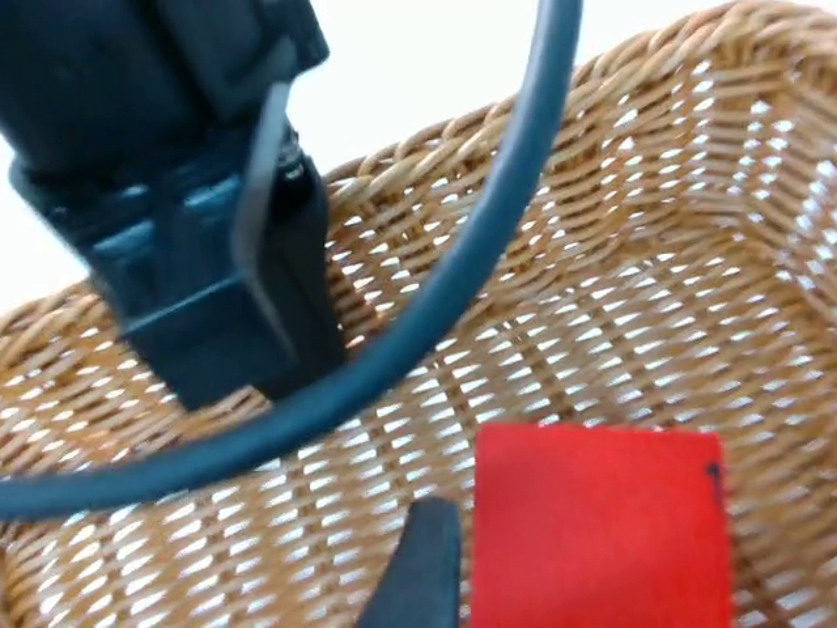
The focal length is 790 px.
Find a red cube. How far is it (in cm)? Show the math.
Pixel: (602, 525)
Opposite edges: (475, 525), (729, 525)
Span in pixels = 729 - 475 = 254 px
Real span: about 5.1 cm
Depth = focal length * real span / span in pixels = 790 * 5.1 / 254 = 15.9 cm
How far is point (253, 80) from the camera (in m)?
0.156
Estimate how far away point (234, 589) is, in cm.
23.5
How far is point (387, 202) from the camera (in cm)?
22.6
